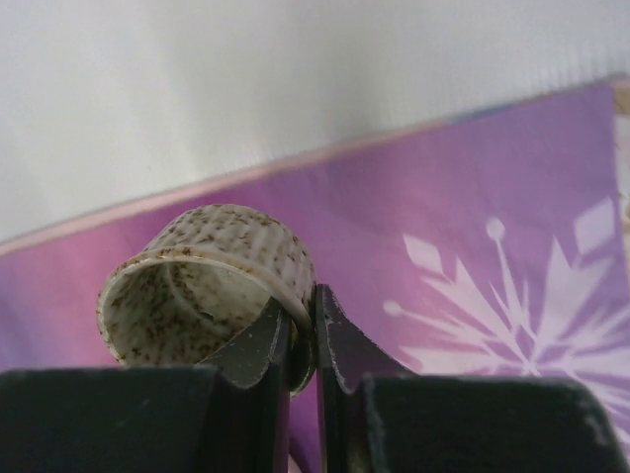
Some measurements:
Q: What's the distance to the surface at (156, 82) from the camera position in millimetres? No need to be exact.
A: about 223 millimeters
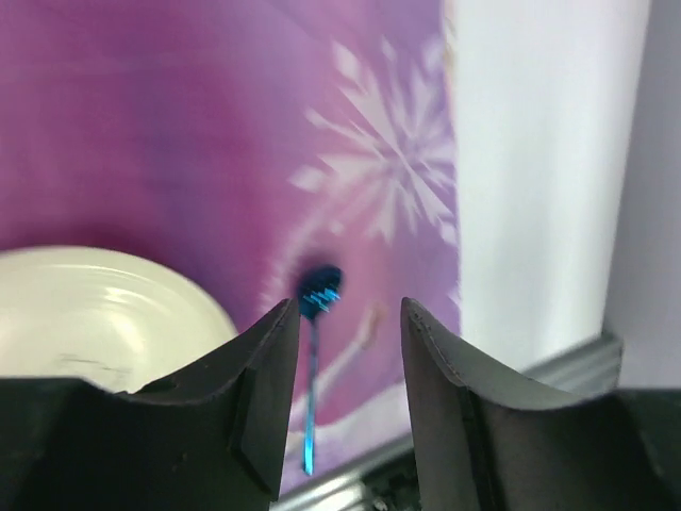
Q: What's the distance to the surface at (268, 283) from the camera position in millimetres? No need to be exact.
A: about 308 millimeters
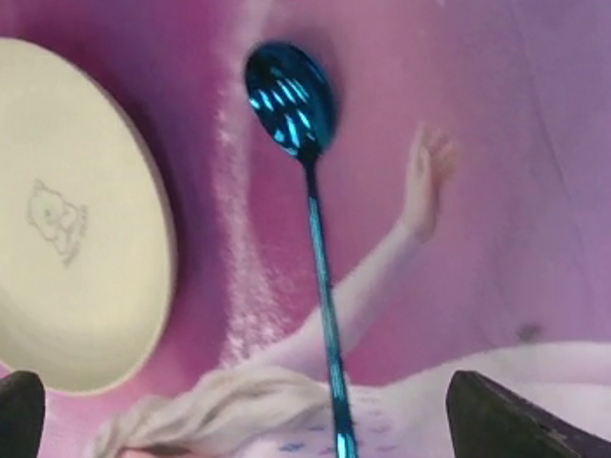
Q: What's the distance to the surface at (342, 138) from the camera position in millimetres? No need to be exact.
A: about 298 millimeters
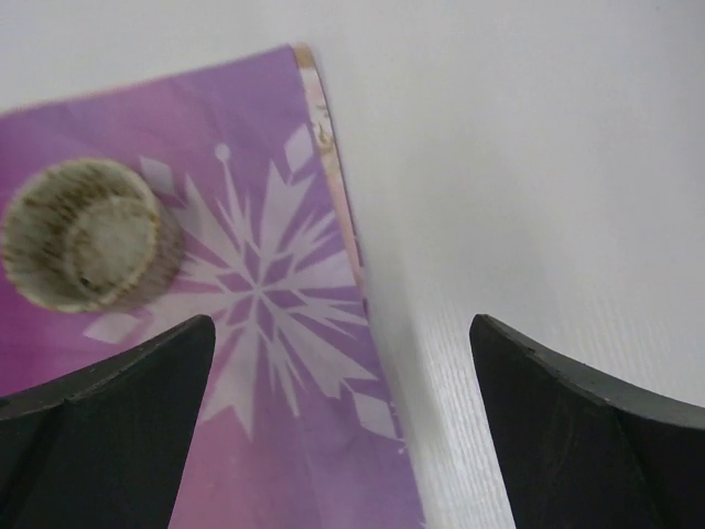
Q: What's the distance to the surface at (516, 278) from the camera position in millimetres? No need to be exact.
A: about 223 millimeters
